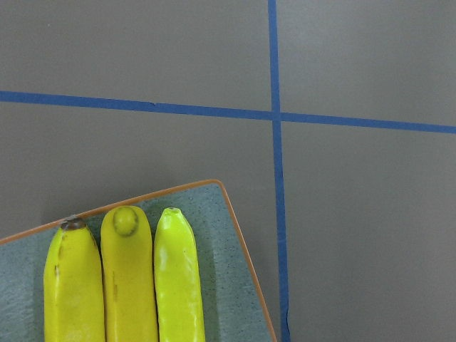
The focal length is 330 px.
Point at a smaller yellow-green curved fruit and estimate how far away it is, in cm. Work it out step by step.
Position in the image: (178, 286)
Endpoints: (155, 277), (198, 273)
Size in the image = √((198 - 155)² + (277 - 273)²) = 43 px
True size ≈ 3.3 cm
Distance from the camera = focal length × true size / size in the image = 330 × 3.3 / 43 = 25.3 cm
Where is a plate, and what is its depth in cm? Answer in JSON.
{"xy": [236, 315], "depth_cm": 27.8}
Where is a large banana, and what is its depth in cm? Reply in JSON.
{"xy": [73, 285], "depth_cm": 22.6}
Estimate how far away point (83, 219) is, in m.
0.250
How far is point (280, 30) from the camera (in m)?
0.390
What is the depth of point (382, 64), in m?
0.423
